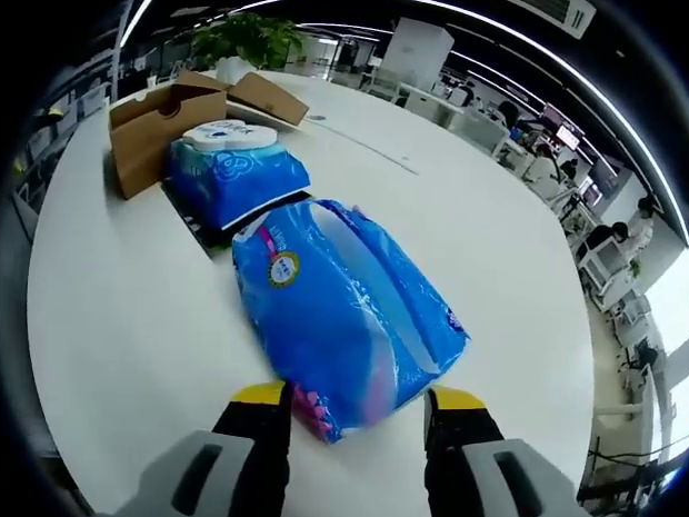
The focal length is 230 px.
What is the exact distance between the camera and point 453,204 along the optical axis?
323mm

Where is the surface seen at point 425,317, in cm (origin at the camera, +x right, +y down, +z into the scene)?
(3.8, 2.8, 10.4)

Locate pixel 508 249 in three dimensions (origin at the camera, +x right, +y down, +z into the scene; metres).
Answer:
(0.244, -0.018, 0.290)

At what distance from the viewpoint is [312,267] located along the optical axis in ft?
0.352

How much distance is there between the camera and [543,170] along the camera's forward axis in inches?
61.68

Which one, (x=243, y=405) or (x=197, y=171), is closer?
(x=243, y=405)

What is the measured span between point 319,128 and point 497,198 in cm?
39.4

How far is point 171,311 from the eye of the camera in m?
0.128

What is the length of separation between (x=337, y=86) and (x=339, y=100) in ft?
1.255

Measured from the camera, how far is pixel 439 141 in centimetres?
57.5

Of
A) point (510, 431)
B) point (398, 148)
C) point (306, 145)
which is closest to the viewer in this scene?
point (510, 431)

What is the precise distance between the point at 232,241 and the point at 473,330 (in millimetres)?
203

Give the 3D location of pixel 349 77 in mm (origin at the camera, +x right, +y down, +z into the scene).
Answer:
(35, -4322, 4354)

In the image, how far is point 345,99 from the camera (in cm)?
65.9

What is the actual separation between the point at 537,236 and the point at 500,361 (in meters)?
0.375

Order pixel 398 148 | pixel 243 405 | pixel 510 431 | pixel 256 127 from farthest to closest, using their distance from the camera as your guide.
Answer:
1. pixel 398 148
2. pixel 256 127
3. pixel 510 431
4. pixel 243 405

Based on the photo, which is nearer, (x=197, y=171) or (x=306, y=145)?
(x=197, y=171)

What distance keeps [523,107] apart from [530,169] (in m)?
4.137

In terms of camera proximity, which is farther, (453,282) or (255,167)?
(453,282)

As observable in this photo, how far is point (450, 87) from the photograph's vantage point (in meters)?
3.939

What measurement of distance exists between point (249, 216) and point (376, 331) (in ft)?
0.460

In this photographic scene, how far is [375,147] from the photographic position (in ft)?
1.267

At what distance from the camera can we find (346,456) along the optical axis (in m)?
0.099
